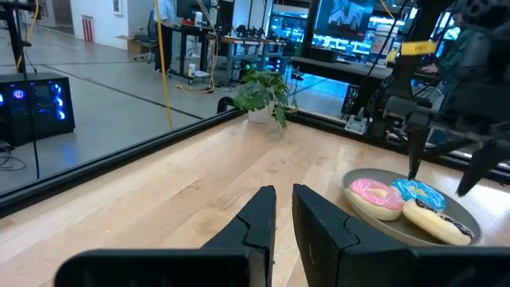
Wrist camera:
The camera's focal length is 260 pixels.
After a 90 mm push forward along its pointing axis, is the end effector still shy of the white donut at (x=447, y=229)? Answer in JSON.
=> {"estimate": true}
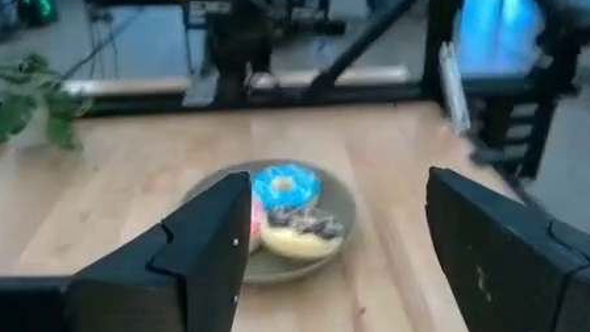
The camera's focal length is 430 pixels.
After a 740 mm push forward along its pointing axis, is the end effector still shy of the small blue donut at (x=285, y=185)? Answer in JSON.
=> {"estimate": false}
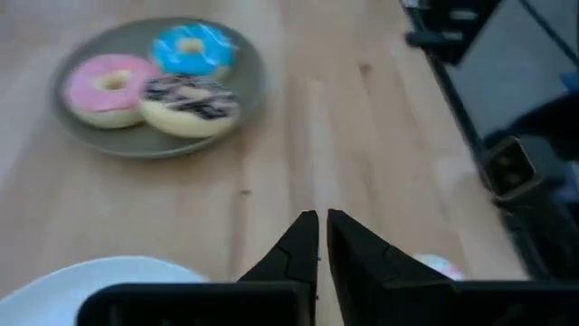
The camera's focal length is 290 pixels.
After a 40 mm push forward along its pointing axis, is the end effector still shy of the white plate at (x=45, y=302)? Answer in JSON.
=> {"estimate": true}
